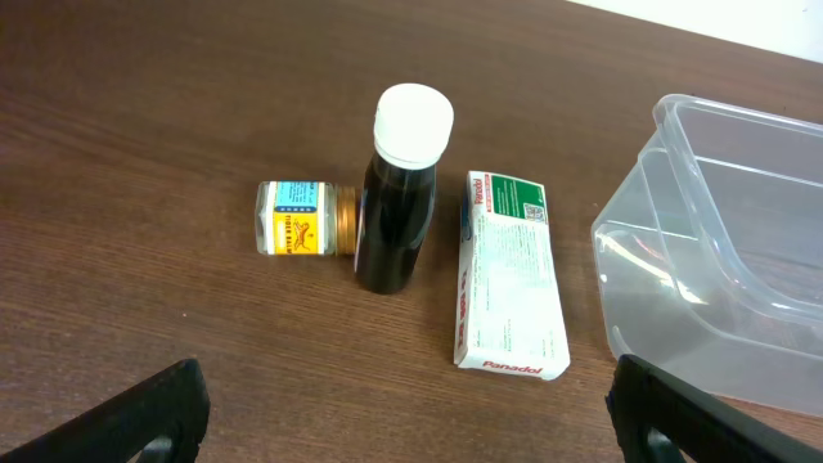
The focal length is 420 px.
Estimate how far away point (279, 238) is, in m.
0.214
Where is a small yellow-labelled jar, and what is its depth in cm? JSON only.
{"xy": [306, 210], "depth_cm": 21.1}
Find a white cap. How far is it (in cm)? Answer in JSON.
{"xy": [416, 113], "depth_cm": 16.0}
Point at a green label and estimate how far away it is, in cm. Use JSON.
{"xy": [518, 194], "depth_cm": 26.0}
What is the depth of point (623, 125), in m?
0.382
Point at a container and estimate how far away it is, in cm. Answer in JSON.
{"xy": [707, 229], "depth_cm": 17.3}
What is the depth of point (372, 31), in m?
0.404
